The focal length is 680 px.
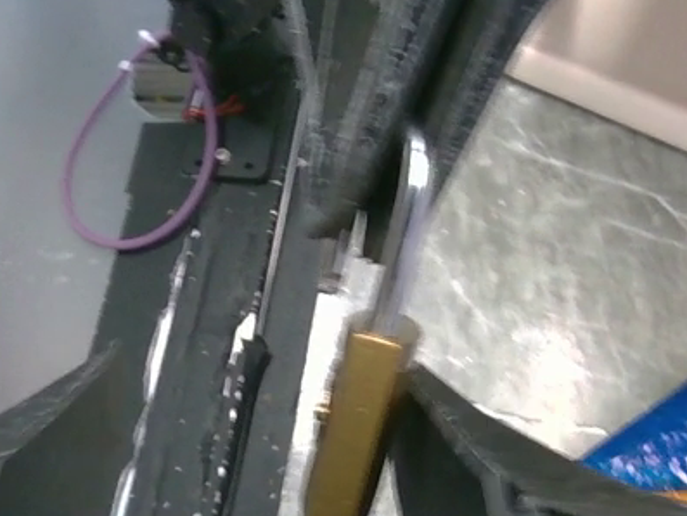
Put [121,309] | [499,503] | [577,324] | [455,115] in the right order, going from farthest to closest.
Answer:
[121,309] → [577,324] → [455,115] → [499,503]

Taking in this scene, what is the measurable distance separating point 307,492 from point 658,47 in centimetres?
47.8

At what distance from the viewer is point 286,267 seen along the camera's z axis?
0.493m

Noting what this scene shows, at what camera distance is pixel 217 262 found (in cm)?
49.5

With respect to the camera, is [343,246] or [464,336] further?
[464,336]

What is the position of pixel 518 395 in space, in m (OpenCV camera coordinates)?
(0.109, 0.087, 0.437)

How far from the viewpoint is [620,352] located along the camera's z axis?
0.440 m

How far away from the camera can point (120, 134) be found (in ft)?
1.802

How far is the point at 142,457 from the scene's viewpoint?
0.443 meters

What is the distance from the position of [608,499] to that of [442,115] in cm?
6.0

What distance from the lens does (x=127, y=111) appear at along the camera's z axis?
1.828ft

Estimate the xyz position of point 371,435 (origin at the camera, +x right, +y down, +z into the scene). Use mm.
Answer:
(4, 27, 103)

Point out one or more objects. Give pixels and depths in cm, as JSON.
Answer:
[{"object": "brass padlock", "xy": [355, 428], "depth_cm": 10.3}]

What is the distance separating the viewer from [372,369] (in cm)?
10.1

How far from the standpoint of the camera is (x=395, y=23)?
10.1 centimetres

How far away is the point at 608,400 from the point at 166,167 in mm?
354

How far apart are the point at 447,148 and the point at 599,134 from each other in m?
0.429

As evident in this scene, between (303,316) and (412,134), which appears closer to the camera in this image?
(412,134)
